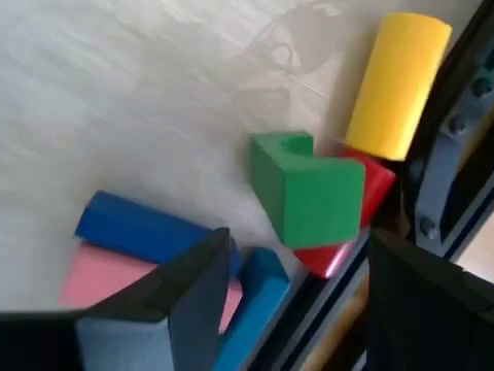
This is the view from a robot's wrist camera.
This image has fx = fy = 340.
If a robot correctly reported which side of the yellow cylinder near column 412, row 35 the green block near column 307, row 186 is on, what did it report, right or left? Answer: left
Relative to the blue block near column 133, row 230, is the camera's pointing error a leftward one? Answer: no
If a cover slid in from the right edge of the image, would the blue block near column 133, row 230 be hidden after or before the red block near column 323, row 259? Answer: after
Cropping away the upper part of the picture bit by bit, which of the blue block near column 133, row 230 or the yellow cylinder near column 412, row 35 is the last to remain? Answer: the blue block
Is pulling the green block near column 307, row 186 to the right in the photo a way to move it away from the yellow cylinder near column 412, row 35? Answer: no
